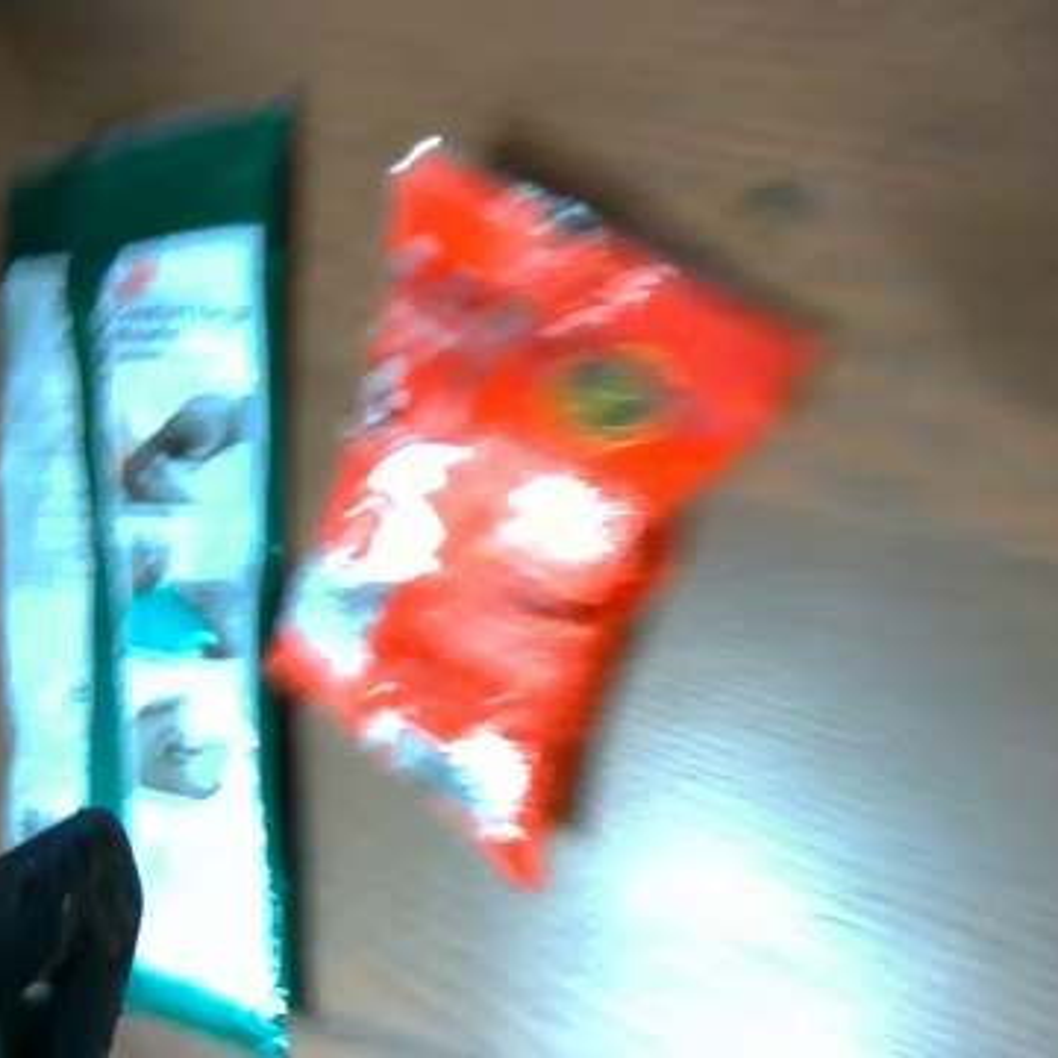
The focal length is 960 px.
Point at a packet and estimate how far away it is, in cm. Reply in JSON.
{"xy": [574, 380], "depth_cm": 23.0}
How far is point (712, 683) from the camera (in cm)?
24.9
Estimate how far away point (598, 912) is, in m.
0.26
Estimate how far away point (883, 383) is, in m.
0.23
